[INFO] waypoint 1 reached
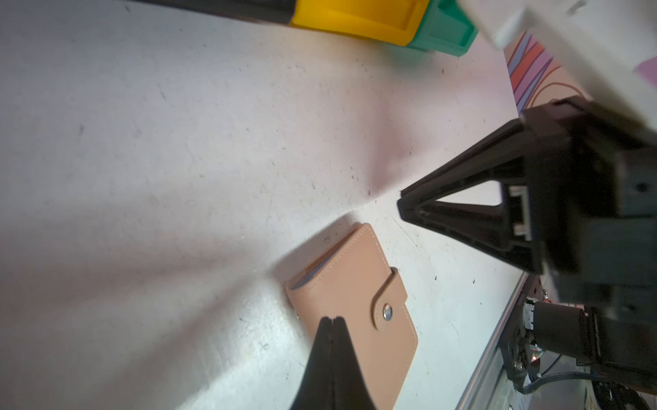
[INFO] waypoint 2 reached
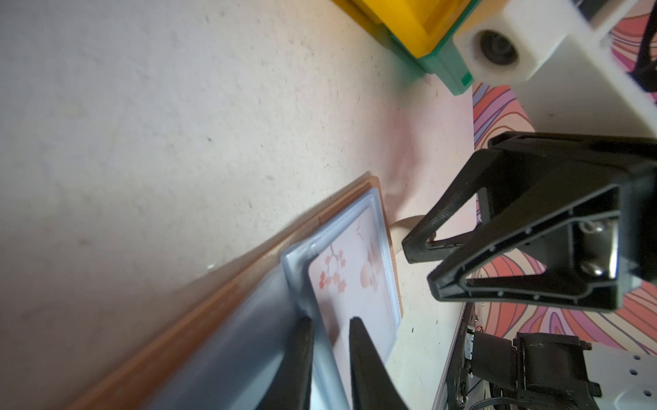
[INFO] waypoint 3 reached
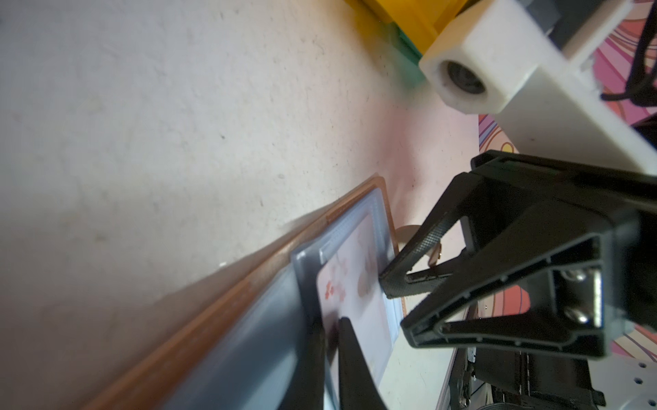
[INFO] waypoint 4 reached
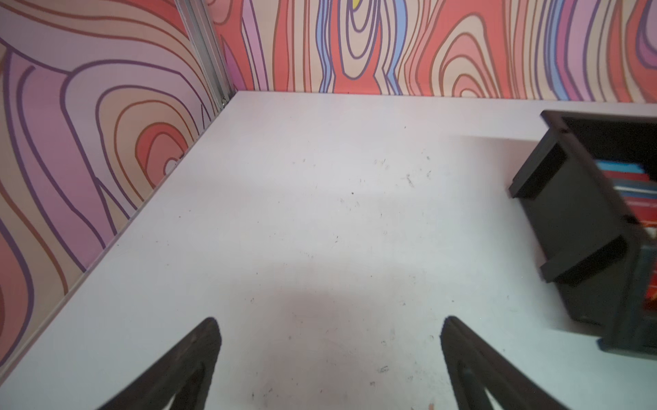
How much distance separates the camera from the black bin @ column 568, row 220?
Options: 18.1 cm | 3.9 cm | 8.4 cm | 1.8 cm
18.1 cm
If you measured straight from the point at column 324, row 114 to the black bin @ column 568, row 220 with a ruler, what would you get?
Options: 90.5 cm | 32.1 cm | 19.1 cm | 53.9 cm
32.1 cm
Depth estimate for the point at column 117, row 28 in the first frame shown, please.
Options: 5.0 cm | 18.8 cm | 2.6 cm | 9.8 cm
9.8 cm
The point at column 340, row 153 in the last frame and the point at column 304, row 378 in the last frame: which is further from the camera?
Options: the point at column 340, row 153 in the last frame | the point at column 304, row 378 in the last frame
the point at column 340, row 153 in the last frame
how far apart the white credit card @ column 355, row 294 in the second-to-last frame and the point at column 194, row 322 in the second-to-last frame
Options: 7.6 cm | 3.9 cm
7.6 cm
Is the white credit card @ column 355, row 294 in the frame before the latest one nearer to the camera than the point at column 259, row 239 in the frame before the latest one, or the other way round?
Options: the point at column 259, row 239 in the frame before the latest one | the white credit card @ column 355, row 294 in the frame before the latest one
the point at column 259, row 239 in the frame before the latest one
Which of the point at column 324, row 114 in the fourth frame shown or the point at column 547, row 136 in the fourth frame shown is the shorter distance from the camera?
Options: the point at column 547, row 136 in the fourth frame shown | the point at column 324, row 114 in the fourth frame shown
the point at column 547, row 136 in the fourth frame shown
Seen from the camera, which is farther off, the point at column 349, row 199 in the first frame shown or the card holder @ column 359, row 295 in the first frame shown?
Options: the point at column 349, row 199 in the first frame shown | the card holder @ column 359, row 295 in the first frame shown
the point at column 349, row 199 in the first frame shown
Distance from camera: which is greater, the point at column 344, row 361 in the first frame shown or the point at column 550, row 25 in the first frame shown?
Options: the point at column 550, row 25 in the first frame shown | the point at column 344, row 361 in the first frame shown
the point at column 550, row 25 in the first frame shown
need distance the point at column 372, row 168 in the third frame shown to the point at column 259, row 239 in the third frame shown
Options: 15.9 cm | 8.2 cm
8.2 cm
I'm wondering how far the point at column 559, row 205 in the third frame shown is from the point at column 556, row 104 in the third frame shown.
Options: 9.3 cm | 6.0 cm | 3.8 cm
3.8 cm
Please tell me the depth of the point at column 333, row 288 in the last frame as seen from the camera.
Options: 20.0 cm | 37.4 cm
20.0 cm
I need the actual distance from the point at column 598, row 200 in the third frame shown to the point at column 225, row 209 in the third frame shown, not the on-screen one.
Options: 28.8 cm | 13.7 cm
13.7 cm
